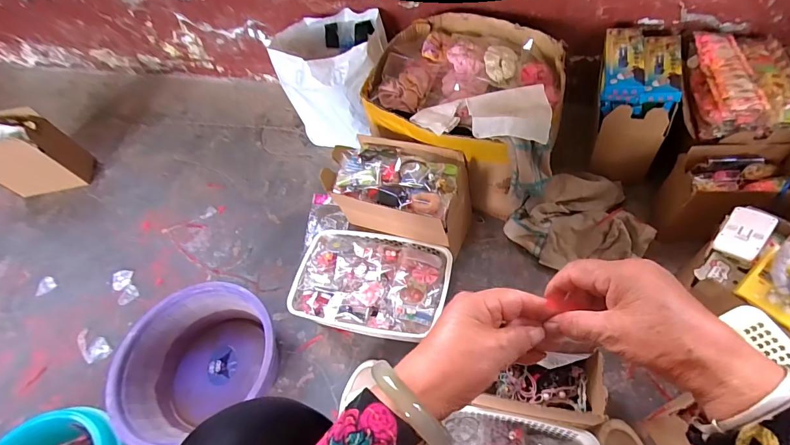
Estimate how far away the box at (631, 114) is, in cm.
86.2
